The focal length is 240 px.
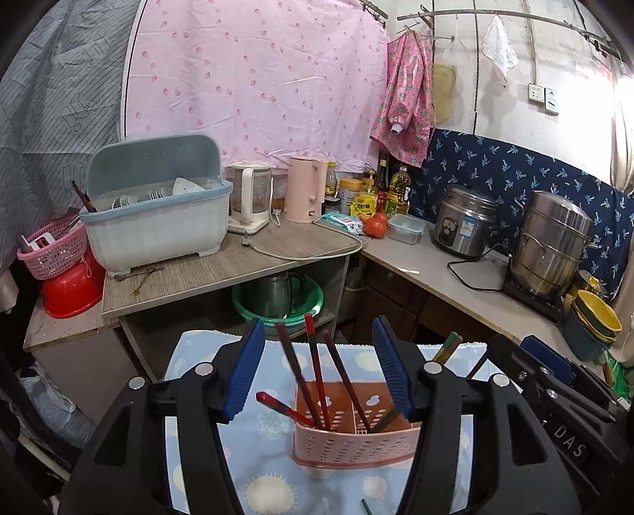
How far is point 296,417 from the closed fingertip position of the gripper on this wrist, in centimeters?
12.0

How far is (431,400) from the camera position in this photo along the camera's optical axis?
62 mm

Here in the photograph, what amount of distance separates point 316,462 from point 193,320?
2.509ft

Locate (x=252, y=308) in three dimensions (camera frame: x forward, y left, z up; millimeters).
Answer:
(854, 236, -186)

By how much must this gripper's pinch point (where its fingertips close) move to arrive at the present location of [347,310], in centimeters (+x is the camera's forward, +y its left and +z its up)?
(96.1, -13.8, -20.7)

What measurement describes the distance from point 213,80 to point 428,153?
1061 mm

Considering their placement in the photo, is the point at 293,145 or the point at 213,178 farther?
the point at 293,145

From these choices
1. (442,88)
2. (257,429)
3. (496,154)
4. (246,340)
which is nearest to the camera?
(246,340)

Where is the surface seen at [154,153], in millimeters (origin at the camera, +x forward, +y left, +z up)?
(528, 457, 290)

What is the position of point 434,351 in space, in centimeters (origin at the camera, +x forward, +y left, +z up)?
(45.7, -25.4, -20.5)

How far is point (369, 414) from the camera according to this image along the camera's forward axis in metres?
0.268

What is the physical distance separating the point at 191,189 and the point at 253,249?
9.71 inches

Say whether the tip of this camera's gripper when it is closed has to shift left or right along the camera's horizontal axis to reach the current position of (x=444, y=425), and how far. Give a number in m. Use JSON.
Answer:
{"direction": "right", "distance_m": 0.035}

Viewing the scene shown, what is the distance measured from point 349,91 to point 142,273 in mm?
1134

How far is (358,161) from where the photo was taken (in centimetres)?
118.8

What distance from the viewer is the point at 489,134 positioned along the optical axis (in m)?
0.889

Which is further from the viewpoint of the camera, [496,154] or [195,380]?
[496,154]

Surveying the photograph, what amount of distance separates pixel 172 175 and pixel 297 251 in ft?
1.497

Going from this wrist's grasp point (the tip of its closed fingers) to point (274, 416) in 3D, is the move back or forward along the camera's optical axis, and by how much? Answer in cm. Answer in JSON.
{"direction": "forward", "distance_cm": 17.6}

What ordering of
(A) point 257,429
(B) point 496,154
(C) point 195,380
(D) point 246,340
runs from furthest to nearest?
1. (B) point 496,154
2. (A) point 257,429
3. (D) point 246,340
4. (C) point 195,380

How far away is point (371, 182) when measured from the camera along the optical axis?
100.4cm

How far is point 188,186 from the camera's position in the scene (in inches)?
23.52

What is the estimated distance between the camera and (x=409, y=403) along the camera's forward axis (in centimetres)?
6.5

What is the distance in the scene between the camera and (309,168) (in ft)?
2.690

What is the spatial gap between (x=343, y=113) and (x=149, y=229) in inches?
38.40

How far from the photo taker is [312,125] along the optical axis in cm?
92.7

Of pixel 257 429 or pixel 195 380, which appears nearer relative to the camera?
pixel 195 380
